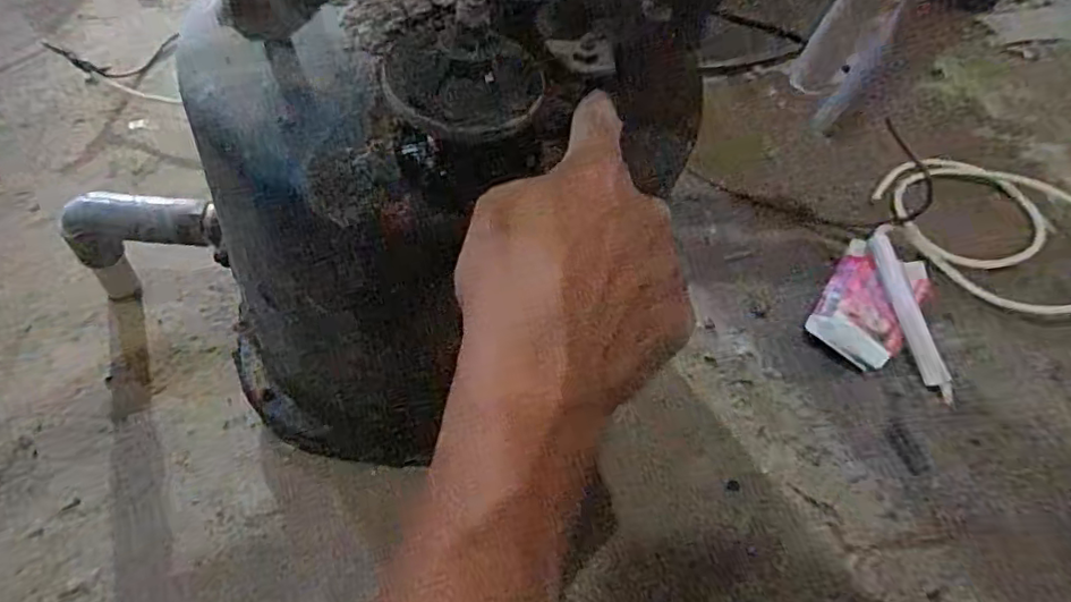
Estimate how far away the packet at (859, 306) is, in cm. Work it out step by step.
Edges: (919, 262), (859, 370)
Real size ≈ 12.3 cm
Size in pixels = √((919 - 859)² + (370 - 262)²) = 124 px
Focal length ≈ 630 px
Depth = focal length · real size / size in pixels = 630 · 12.3 / 124 = 62.5 cm
